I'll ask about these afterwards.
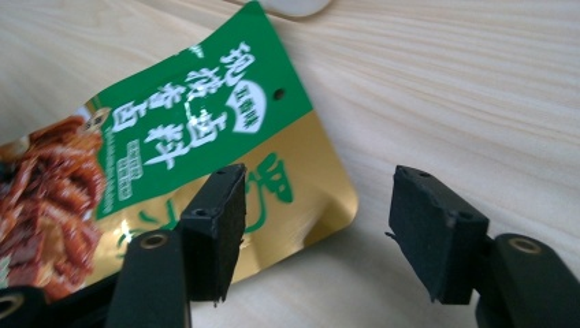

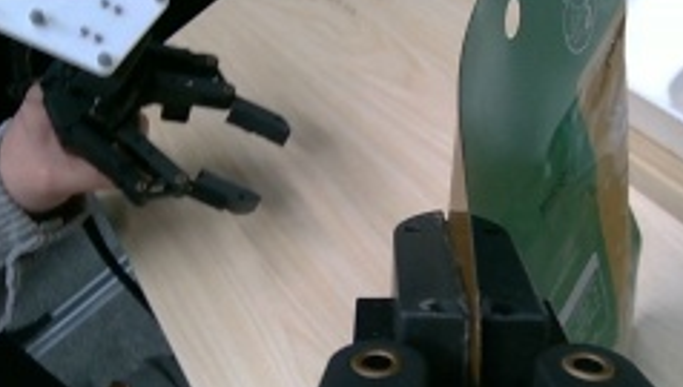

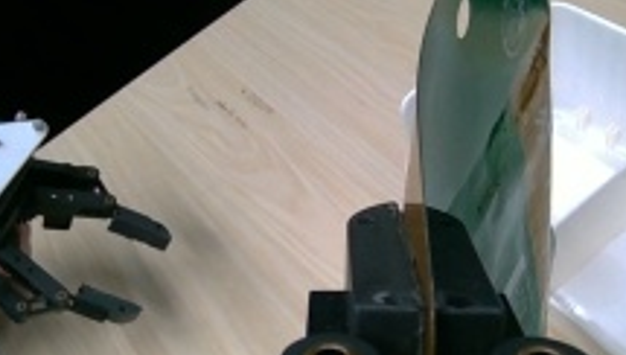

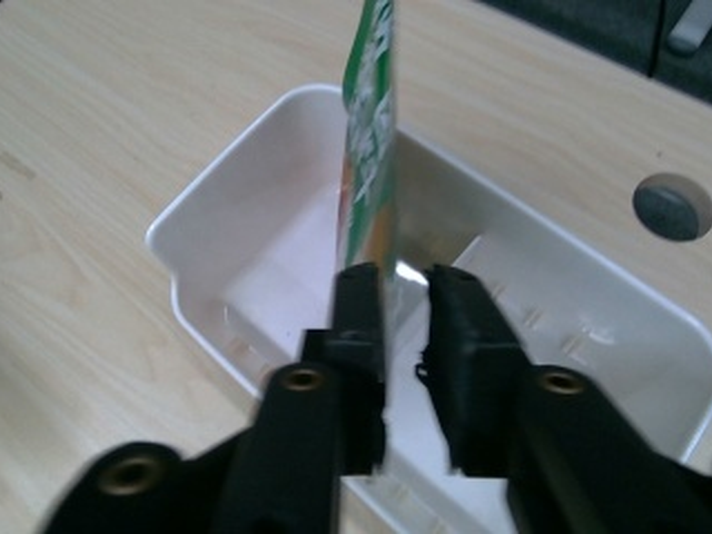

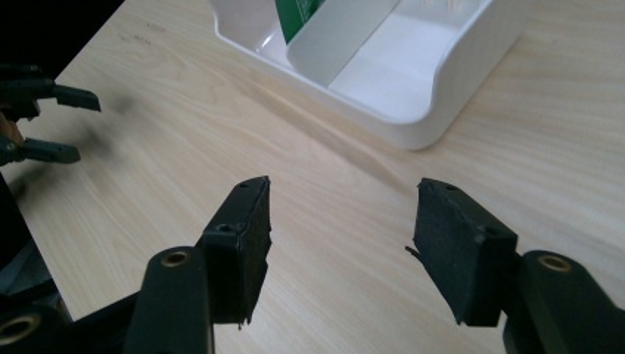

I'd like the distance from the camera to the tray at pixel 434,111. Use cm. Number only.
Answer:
18.9
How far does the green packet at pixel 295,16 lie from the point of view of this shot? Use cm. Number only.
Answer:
22.9
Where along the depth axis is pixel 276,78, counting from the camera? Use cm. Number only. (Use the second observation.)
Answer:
52.3
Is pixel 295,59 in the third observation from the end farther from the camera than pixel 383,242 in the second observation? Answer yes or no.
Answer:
yes
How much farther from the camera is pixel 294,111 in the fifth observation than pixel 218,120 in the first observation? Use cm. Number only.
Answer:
10.9
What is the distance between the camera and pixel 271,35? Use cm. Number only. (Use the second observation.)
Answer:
55.8
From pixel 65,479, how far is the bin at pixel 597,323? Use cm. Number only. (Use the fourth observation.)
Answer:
31.9
